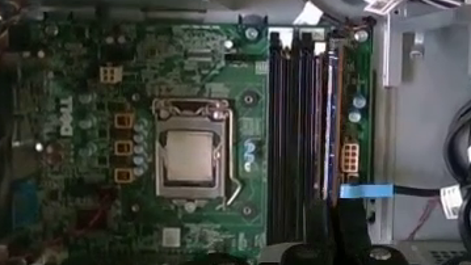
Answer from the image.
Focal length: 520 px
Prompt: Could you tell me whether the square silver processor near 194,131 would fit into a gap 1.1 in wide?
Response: No

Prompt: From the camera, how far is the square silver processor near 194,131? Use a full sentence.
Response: Seen from the camera, the square silver processor near 194,131 lies at a depth of 341 mm.

